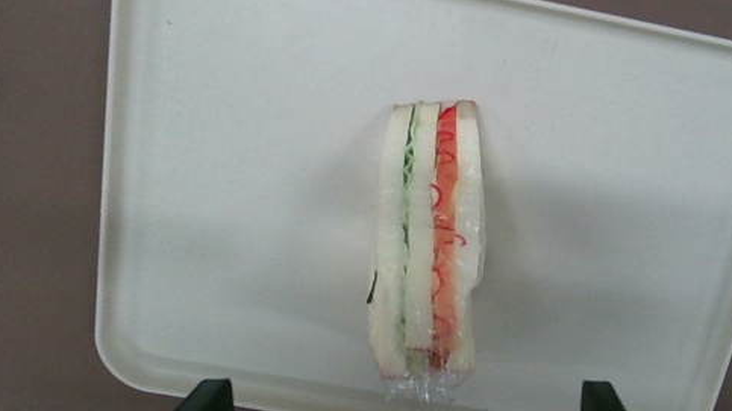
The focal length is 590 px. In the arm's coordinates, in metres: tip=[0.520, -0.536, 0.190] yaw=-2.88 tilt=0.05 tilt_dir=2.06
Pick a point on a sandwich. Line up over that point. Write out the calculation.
Sandwich: at (426, 252)
Going straight down, the gripper lands at: (425, 263)
Offset right in the image: about 0.000 m
Offset up in the image: about 0.004 m
Image right, in the arm's axes = (cos(yaw), sin(yaw)) = (cos(-2.88), sin(-2.88)) = (-0.966, -0.259)
Image up, in the arm's axes = (-sin(yaw), cos(yaw)) = (0.259, -0.966)
Move = offset right * image right + offset up * image up = 0.000 * (-0.966, -0.259) + 0.004 * (0.259, -0.966) = (0.001, -0.004) m
New position = tip + move = (0.520, -0.536) + (0.001, -0.004) = (0.521, -0.540) m
Distance to move = sqrt(0.001^2 + (-0.004)^2) = 0.004 m
Lined up already (within 0.02 m)? 0.004 < 0.02, so yes
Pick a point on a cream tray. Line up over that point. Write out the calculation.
Cream tray: at (241, 131)
Going straight down, the gripper lands at: (425, 263)
Offset right in the image: about -0.104 m
Offset up in the image: about 0.056 m
Image right, in the arm's axes = (cos(yaw), sin(yaw)) = (cos(-2.88), sin(-2.88)) = (-0.966, -0.259)
Image up, in the arm's axes = (-sin(yaw), cos(yaw)) = (0.259, -0.966)
Move = offset right * image right + offset up * image up = -0.104 * (-0.966, -0.259) + 0.056 * (0.259, -0.966) = (0.115, -0.027) m
New position = tip + move = (0.520, -0.536) + (0.115, -0.027) = (0.635, -0.563) m
Distance to move = sqrt(0.115^2 + (-0.027)^2) = 0.118 m
Lined up already (within 0.02 m)? 0.118 >= 0.02, so no
